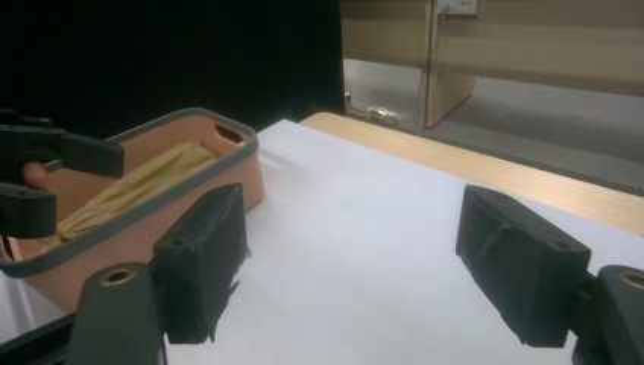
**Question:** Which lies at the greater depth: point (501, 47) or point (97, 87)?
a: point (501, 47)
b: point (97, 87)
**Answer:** a: point (501, 47)

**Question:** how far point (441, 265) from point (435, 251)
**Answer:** 1.8 centimeters

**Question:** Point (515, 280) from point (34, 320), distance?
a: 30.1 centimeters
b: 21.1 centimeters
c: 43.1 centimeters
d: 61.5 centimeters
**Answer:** c: 43.1 centimeters

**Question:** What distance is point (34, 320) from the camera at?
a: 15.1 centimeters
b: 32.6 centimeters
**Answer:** b: 32.6 centimeters

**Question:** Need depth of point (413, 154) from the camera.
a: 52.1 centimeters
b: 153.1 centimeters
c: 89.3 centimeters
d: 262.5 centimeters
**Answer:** a: 52.1 centimeters

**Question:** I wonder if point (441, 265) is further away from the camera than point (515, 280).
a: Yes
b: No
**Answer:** a: Yes

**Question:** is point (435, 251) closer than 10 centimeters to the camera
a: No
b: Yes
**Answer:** a: No

